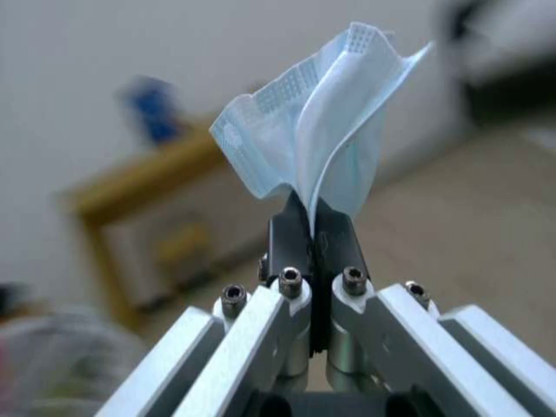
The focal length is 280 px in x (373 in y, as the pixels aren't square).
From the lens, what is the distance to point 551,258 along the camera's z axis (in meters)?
0.979

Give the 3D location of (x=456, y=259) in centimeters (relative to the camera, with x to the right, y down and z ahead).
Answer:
(78.5, 17.1, 123.0)

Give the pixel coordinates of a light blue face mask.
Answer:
(322, 139)

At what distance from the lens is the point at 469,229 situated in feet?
4.658

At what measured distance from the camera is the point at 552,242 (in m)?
1.053

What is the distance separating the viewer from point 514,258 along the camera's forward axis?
1.065 m

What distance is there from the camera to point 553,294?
0.840 metres

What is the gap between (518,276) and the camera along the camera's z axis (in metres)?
0.968

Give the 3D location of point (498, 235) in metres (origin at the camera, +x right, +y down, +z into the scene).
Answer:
(0.987, 0.093, 1.249)

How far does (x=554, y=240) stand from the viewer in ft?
3.459

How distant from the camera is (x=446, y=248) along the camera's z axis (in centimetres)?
135.8
